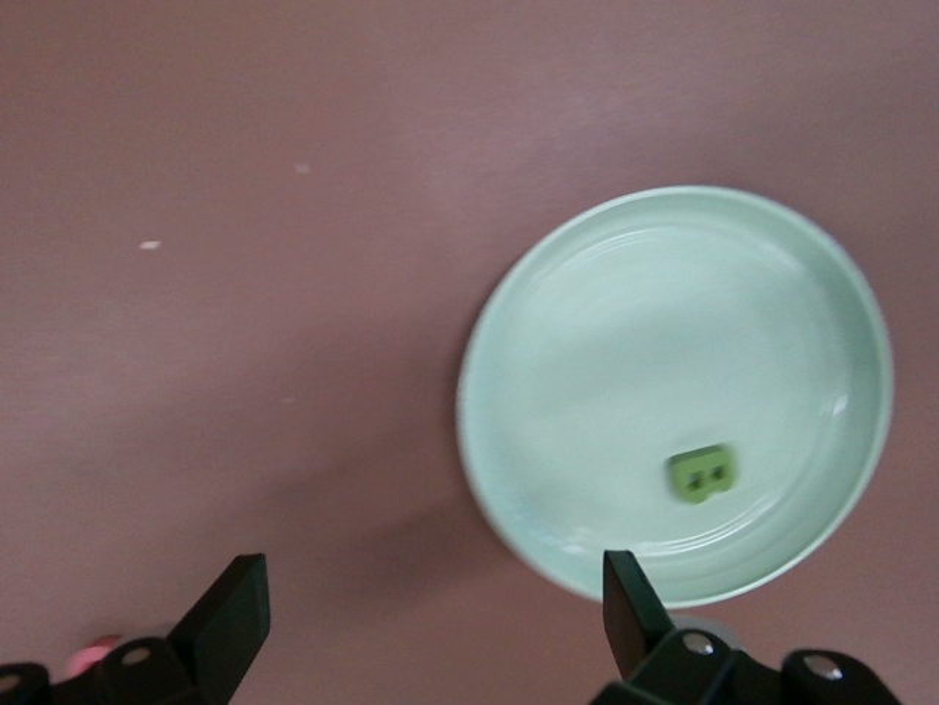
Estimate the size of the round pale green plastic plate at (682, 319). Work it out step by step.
Real size ≈ 19.9 cm
Edge pixels: (458, 396), (891, 396)
Size in the image = 891 − 458 = 433 px
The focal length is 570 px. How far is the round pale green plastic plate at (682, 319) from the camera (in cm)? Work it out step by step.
Depth = focal length × real size ÷ size in the image = 570 × 19.9 ÷ 433 = 26.2 cm
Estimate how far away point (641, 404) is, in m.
0.28
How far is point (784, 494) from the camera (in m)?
0.28
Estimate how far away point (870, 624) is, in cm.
30.7
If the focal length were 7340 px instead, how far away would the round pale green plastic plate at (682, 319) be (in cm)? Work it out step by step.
Depth = focal length × real size ÷ size in the image = 7340 × 19.9 ÷ 433 = 337.3 cm
